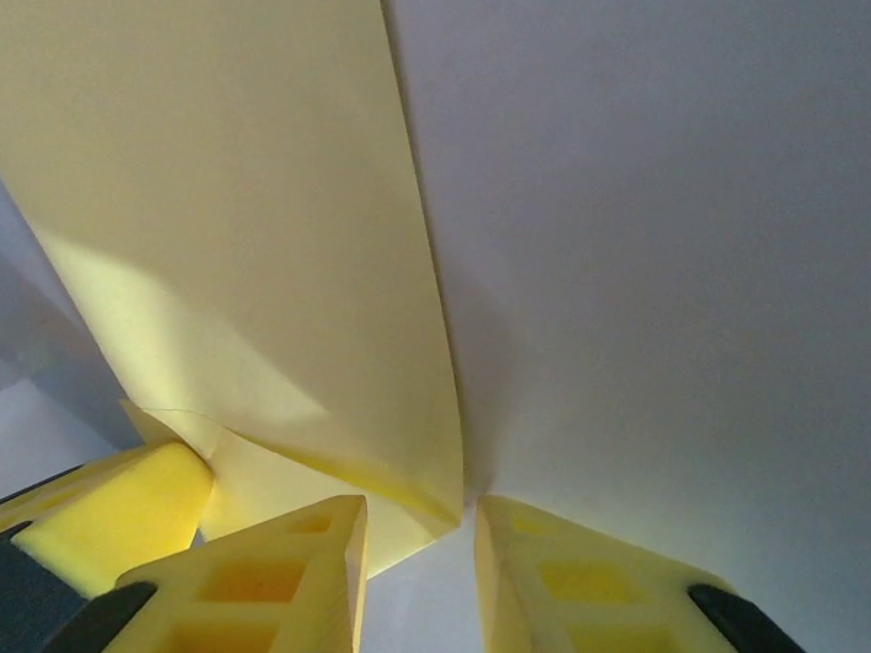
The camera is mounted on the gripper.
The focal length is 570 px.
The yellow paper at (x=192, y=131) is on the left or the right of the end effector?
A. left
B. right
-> A.
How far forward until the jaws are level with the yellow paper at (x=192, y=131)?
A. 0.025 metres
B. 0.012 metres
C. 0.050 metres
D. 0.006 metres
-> A.
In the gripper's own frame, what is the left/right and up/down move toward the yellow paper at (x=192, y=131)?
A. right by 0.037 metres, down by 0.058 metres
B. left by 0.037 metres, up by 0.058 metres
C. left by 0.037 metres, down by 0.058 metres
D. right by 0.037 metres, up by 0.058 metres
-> B.
